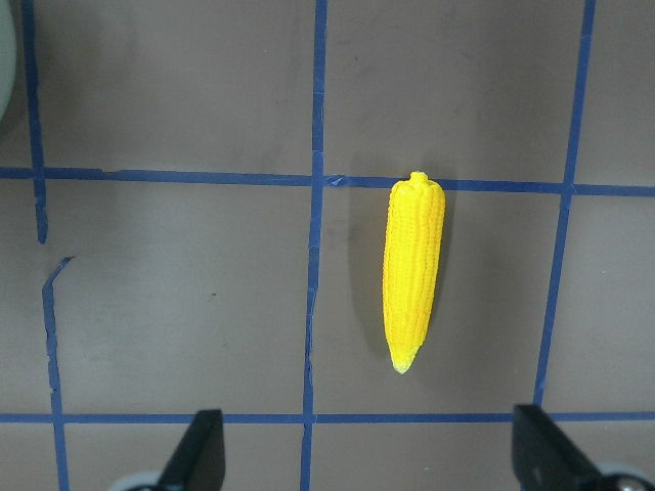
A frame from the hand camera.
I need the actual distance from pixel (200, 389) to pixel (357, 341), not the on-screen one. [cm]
Approx. 16.2 cm.
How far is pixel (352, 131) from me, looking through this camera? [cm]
Approx. 42.5 cm.
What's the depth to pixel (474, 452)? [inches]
Approx. 19.7 in.
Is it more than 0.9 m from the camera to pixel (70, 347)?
No.
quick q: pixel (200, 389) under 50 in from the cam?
Yes.
